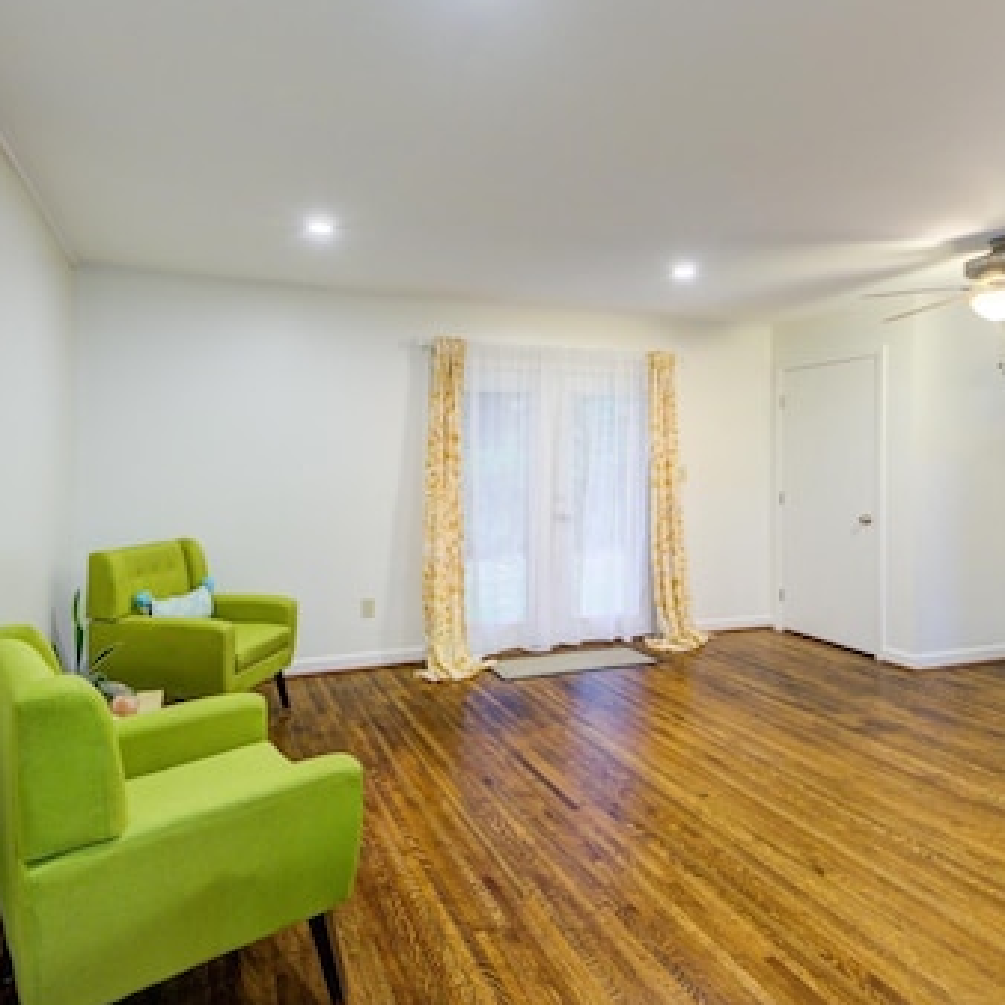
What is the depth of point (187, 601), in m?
3.83
